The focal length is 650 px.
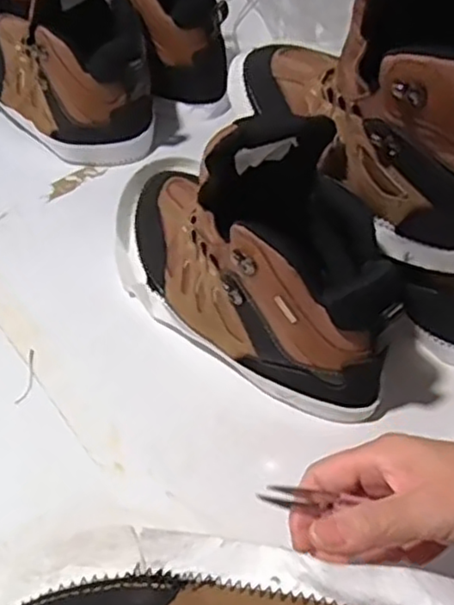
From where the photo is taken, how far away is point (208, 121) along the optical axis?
29.40 inches

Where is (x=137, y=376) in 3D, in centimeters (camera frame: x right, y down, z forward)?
(-6.8, 5.6, 48.9)

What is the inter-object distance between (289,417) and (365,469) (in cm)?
13.9

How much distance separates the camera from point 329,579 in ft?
0.935

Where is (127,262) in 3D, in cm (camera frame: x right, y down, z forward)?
(-8.6, -3.4, 56.6)

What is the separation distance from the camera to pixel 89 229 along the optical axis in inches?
23.64

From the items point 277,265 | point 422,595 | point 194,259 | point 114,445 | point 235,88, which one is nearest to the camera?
point 422,595

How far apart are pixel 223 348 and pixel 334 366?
99 millimetres

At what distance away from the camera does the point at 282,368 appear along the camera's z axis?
0.455 metres

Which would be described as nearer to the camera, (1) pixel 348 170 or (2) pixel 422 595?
(2) pixel 422 595

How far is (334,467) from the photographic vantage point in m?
0.330

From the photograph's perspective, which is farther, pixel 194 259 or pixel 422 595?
pixel 194 259

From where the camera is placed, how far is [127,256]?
0.570m

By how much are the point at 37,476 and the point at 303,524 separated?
0.199 metres

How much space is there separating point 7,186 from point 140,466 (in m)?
0.372

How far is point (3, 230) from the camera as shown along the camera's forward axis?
0.617 m

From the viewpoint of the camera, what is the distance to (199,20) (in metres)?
0.702

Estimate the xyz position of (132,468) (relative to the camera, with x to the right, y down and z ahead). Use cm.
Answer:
(-6.4, 11.3, 43.7)

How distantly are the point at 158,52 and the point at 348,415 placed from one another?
45.8 cm

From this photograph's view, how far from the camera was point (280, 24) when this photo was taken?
0.855 meters

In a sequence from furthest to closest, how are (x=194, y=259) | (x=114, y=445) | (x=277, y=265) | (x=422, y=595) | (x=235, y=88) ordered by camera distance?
(x=235, y=88), (x=194, y=259), (x=114, y=445), (x=277, y=265), (x=422, y=595)

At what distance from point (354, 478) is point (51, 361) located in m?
0.271

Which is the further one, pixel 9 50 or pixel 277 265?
pixel 9 50
